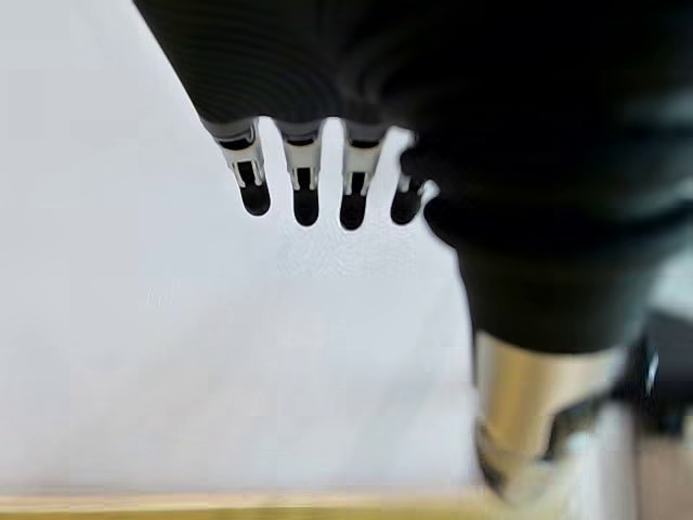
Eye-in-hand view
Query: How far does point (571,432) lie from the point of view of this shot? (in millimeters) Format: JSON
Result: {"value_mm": 78}
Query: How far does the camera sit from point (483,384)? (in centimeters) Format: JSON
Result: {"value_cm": 7.9}
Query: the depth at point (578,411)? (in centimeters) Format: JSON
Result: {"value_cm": 6.7}
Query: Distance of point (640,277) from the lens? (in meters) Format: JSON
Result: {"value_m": 0.049}
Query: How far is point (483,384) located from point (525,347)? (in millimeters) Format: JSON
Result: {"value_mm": 19}
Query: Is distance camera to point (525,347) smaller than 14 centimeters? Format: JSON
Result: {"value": true}
